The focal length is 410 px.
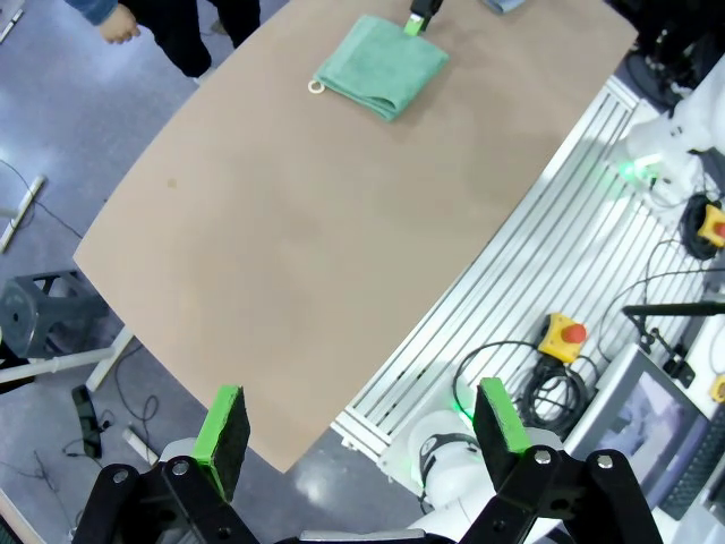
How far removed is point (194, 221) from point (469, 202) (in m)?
0.479

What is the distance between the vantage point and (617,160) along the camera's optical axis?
0.780 m

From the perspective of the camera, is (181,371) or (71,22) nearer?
(181,371)

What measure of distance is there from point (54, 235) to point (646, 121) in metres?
2.395

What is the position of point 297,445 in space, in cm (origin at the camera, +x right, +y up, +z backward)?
(-10.8, -28.5, -65.9)

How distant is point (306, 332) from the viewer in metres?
0.668

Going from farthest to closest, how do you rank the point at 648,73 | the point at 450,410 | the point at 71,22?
the point at 71,22, the point at 648,73, the point at 450,410

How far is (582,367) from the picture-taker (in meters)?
0.775

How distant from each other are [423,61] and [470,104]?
121mm

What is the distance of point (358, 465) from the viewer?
1.522 metres

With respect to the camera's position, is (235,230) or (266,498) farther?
(266,498)

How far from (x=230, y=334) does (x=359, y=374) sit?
9.01 inches

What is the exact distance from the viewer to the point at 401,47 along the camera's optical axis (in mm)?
680

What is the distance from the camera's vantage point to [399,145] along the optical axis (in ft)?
2.215

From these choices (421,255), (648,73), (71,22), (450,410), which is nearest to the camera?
(421,255)

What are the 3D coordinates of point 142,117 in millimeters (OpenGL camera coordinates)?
(-1033, 766, -1649)

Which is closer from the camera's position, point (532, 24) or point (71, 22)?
point (532, 24)

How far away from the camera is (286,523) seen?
5.006ft

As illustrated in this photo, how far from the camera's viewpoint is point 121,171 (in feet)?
5.379

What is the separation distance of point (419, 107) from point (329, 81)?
17.1 centimetres

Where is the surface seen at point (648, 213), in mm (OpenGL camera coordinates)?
(671, 153, -785)

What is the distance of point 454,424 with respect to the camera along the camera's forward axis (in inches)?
28.03

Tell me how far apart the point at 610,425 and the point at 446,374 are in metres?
0.375
